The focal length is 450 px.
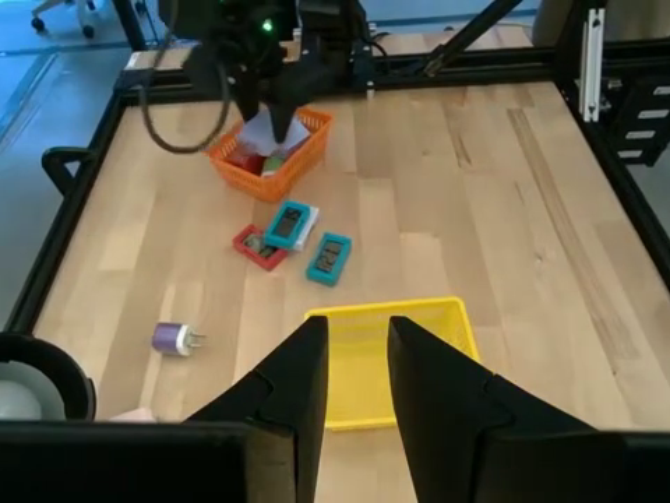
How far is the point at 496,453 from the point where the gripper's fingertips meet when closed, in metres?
0.06

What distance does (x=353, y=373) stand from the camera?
45.7cm

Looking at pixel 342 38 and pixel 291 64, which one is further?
pixel 342 38

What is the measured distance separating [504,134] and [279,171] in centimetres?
34.3

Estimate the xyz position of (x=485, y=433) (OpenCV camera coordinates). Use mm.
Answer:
(19, 23, 58)

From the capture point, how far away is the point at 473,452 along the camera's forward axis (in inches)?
2.38

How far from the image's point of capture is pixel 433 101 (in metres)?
0.73

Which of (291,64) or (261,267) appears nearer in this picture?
(291,64)

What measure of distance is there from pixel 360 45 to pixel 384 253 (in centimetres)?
43.3

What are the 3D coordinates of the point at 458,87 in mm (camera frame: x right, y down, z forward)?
(202, -270, 752)

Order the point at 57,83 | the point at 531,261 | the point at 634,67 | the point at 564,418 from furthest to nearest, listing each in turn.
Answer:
1. the point at 57,83
2. the point at 634,67
3. the point at 531,261
4. the point at 564,418

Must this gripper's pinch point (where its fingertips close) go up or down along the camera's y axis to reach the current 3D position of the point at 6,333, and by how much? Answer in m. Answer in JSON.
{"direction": "down", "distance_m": 0.041}

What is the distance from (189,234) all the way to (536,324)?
0.42m

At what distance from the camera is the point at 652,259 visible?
21.04 inches

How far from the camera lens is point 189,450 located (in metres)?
0.03

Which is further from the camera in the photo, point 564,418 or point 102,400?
point 102,400

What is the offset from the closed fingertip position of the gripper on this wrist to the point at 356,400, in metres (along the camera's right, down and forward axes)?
(0.016, 0.125, 0.330)

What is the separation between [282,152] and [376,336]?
0.27m

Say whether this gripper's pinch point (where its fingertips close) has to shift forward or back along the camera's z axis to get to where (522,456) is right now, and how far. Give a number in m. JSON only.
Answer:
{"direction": "back", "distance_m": 0.060}

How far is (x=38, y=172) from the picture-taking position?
197.5cm

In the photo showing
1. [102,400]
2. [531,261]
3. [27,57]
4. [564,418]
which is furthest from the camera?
[27,57]

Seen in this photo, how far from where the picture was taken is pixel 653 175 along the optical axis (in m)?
1.85

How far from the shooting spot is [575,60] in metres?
0.71

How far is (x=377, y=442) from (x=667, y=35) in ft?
2.76

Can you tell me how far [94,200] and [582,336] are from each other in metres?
0.64

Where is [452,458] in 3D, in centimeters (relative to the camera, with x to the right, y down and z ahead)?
(1.7, 3.1, 6.7)

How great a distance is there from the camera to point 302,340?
0.09 meters
